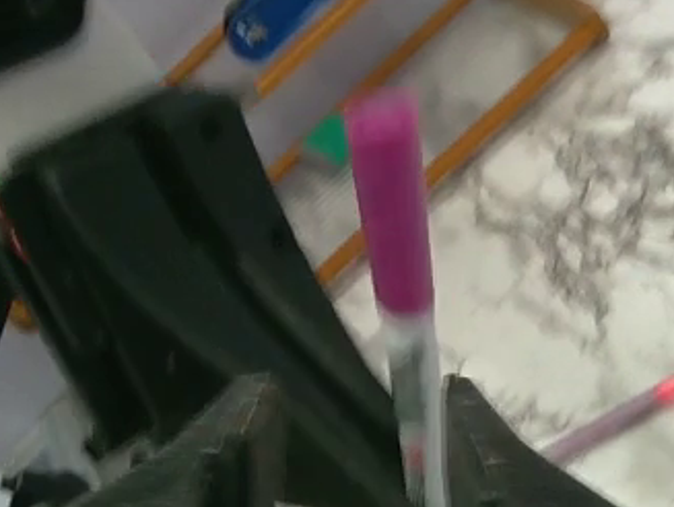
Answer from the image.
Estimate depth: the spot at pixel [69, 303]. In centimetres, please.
19.9 cm

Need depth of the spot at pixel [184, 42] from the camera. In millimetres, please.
732 mm

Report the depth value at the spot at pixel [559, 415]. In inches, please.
18.9 in

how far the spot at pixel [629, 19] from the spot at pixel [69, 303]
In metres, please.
0.576 m

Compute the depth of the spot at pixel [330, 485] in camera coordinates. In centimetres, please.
19.2 cm

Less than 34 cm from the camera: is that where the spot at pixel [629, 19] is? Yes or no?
no

